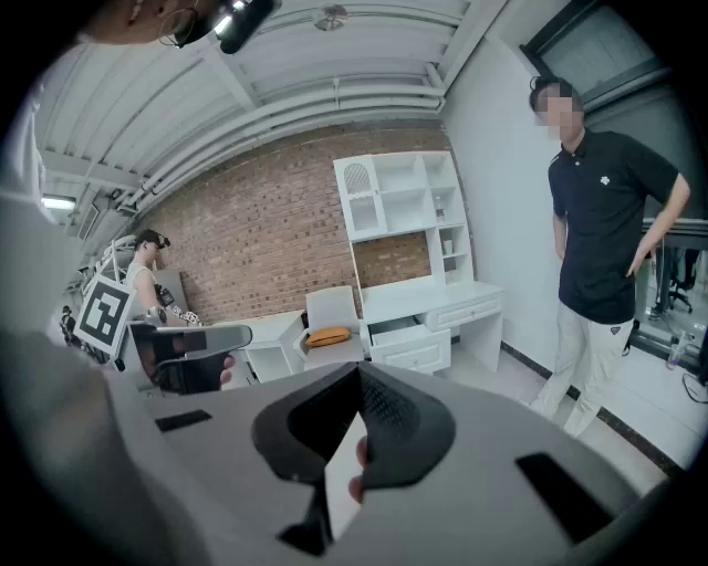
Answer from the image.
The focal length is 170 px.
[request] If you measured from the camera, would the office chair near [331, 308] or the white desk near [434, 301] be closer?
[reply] That's the white desk.
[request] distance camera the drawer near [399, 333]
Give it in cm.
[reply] Depth: 101.3 cm.
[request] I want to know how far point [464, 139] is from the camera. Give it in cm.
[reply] Depth: 116.8 cm.
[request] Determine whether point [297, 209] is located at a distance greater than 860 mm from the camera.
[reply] yes
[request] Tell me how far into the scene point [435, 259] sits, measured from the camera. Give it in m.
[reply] It's roughly 1.372 m from the lens.
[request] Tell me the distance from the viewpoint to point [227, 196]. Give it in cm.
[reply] Around 137.5 cm.
